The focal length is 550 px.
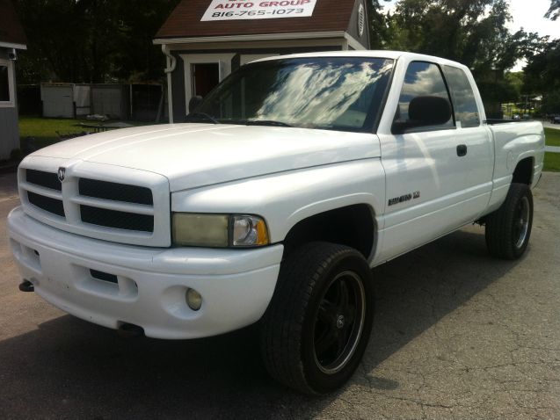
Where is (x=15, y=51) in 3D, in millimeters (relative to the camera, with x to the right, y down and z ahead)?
(-6240, -3742, 12904)

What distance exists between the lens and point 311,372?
9.20 feet

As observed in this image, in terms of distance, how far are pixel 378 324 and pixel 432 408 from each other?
110 centimetres

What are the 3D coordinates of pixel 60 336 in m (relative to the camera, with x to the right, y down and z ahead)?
(-1.49, 0.86, 3.72)

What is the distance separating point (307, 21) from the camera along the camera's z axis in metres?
13.1

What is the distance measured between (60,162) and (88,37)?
20275 millimetres

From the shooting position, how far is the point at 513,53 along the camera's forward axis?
45.3m

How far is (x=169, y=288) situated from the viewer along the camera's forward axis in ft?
7.99

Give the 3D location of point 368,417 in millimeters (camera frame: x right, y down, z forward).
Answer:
(457, 1071, 2816)

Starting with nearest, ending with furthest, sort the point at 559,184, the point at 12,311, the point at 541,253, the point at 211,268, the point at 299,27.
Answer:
the point at 211,268
the point at 12,311
the point at 541,253
the point at 559,184
the point at 299,27

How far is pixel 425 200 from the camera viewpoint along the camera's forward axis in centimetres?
379

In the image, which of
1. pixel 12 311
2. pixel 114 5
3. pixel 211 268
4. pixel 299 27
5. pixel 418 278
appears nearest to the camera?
pixel 211 268

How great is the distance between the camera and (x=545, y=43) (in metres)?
47.6

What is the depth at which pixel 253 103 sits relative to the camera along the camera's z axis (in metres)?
3.97

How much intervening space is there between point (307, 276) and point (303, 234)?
1.78 ft

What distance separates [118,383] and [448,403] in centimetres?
184

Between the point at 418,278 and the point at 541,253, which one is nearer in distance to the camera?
the point at 418,278

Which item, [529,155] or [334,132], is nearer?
[334,132]

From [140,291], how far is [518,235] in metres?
4.51

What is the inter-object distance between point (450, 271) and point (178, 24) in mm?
11540

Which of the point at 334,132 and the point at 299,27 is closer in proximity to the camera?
the point at 334,132

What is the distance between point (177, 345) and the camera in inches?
142

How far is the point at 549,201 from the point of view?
9.12 meters
